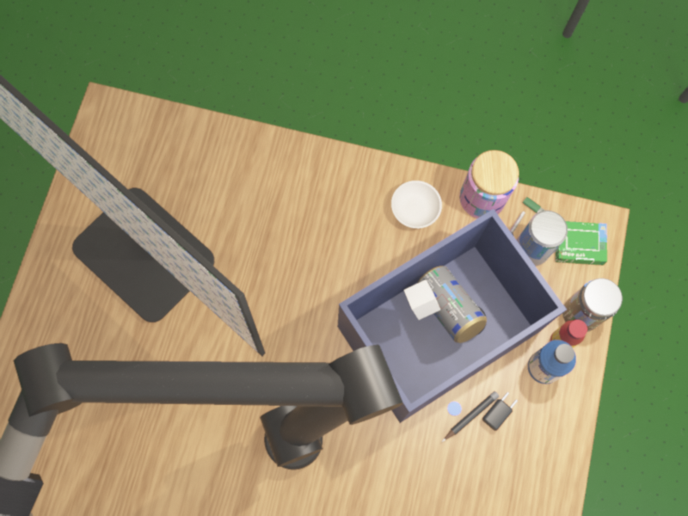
What's the depth of point (402, 365) in this frame? In meters, please.
=> 1.48 metres
How much distance separates the camera from the block at (421, 299)? In meters, please.
=> 1.37 metres
Estimate the distance from the camera to the can at (454, 305). In meters, please.
=> 1.39 metres
How far does point (412, 485) lie from the point of view of this shot? In meters, please.
=> 1.42 metres
How far from the camera would you say the jar at (488, 183) is? In meters, please.
=> 1.44 metres
